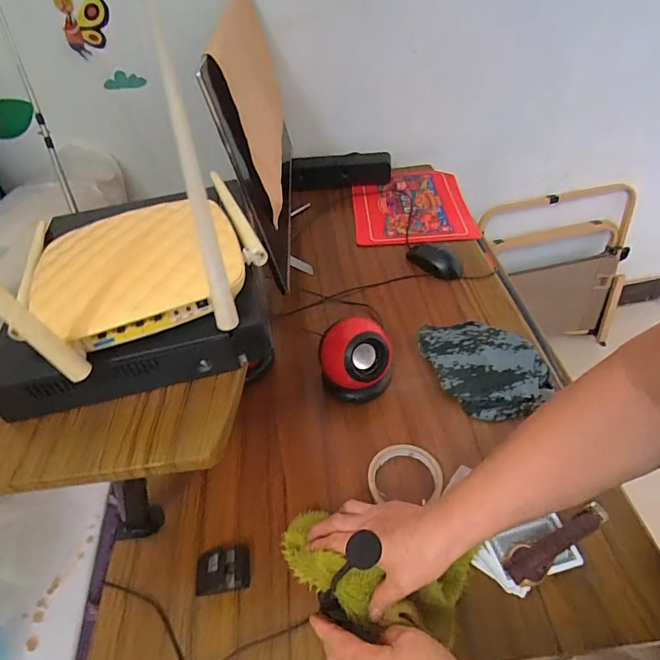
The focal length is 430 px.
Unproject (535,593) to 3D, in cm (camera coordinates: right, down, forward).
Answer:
(20.7, 26.5, 43.3)

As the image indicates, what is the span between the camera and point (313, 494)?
531mm

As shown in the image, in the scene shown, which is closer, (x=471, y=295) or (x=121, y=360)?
(x=121, y=360)

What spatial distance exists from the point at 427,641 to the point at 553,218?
126.2 cm

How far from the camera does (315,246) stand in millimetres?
882

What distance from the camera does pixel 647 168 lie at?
4.215ft

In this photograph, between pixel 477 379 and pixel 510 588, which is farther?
pixel 477 379

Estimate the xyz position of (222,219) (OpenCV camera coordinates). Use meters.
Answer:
(-0.101, -0.103, 0.403)

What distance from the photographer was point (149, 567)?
0.52 metres

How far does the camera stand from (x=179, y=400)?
34.9cm

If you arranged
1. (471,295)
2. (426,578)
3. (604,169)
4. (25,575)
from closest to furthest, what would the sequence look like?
(426,578), (25,575), (471,295), (604,169)

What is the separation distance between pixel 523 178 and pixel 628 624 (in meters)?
1.14

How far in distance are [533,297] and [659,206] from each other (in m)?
0.44

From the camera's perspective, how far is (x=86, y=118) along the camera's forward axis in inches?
37.35

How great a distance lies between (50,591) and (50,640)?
6.1 centimetres

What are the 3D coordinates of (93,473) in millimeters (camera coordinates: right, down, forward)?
(-168, 101, 306)

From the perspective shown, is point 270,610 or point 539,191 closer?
point 270,610

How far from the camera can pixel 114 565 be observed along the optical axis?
0.51 metres

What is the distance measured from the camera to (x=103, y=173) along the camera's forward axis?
1030 millimetres

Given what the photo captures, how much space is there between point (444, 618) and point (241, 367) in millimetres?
307

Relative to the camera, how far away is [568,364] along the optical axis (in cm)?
156.3

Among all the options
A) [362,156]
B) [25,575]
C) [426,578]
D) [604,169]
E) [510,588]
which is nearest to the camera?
[426,578]

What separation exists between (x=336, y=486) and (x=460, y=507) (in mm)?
197
